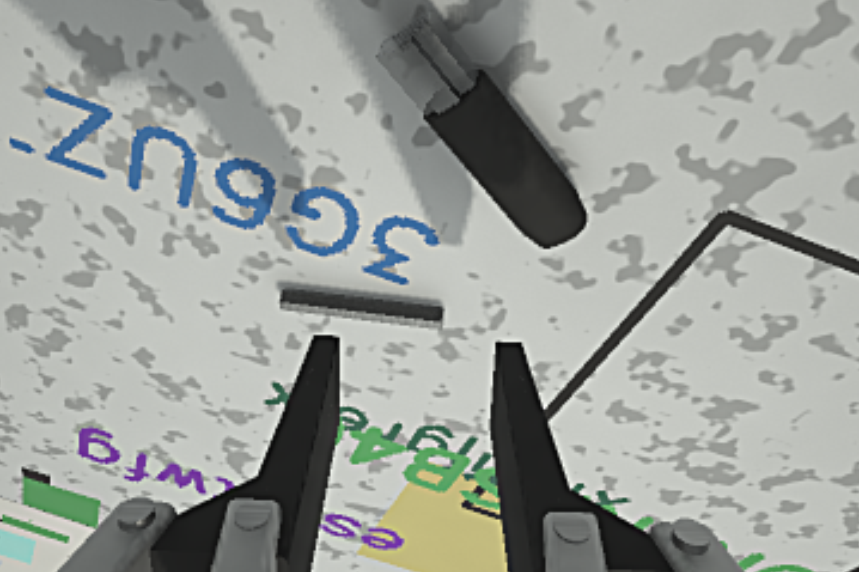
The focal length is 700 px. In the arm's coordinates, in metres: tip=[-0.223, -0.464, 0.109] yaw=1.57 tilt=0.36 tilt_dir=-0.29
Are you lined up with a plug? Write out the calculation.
Plug: at (484, 130)
Where the gripper would land: (435, 260)
Gap right in the picture ≈ 0.009 m
Gap up in the picture ≈ 0.046 m
Picture right, in the arm's axes = (cos(yaw), sin(yaw)) = (cos(1.57), sin(1.57)) = (0.001, 1.000)
Picture up, in the arm's axes = (-sin(yaw), cos(yaw)) = (-1.000, 0.001)
Move = gap right · picture right + gap up · picture up = 0.009 · (0.001, 1.000) + 0.046 · (-1.000, 0.001) = (-0.046, 0.009) m
New position = tip + move = (-0.223, -0.464) + (-0.046, 0.009) = (-0.269, -0.455) m
Distance to move = √((-0.046)² + 0.009²) = 0.047 m
Lined up (within 0.02 m)? 0.047 ≥ 0.02, so no
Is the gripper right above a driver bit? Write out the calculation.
Driver bit: at (362, 309)
Where the gripper would land: (435, 260)
Gap right in the picture ≈ -0.017 m
Gap up in the picture ≈ -0.016 m
Picture right, in the arm's axes = (cos(yaw), sin(yaw)) = (cos(1.57), sin(1.57)) = (0.001, 1.000)
Picture up, in the arm's axes = (-sin(yaw), cos(yaw)) = (-1.000, 0.001)
Move = gap right · picture right + gap up · picture up = -0.017 · (0.001, 1.000) + (-0.016) · (-1.000, 0.001) = (0.016, -0.017) m
New position = tip + move = (-0.223, -0.464) + (0.016, -0.017) = (-0.207, -0.481) m
Distance to move = √(0.016² + (-0.017)²) = 0.023 m
Lined up (within 0.02 m)? 0.023 ≥ 0.02, so no
